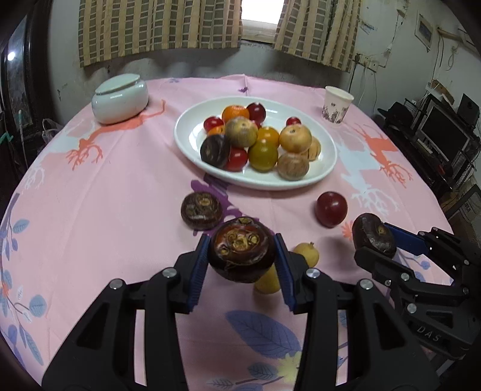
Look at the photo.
Farther one, the tan fruit at column 296, row 137 or the paper cup at column 338, row 101? Reply in plain English.
the paper cup
Farther one, the white plate at column 189, row 133 or the dark chestnut at column 241, row 247? Reply in plain English.
the white plate
Teleop here, how wide is the dark chestnut at column 241, row 247 so I can set the jaws? Reply in plain English.
I'd estimate 3.9 cm.
